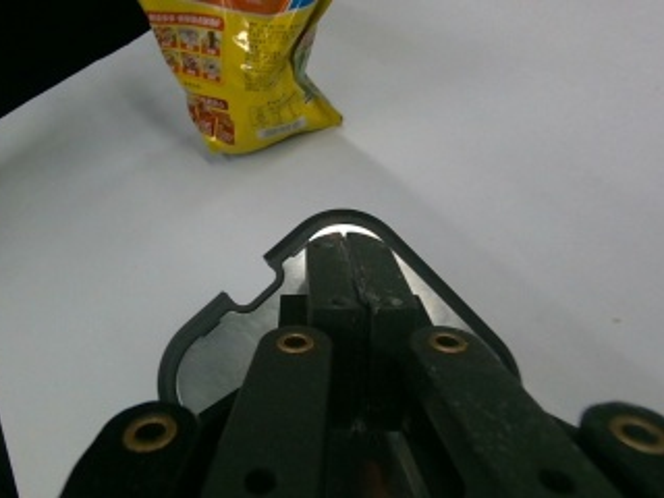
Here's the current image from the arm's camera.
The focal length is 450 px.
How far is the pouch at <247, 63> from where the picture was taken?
255 mm.
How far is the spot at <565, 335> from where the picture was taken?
208 mm.
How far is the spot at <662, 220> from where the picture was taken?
229 mm.
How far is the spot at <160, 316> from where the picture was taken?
260 mm.
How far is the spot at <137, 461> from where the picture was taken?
51 mm.
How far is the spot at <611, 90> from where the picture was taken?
285 mm.
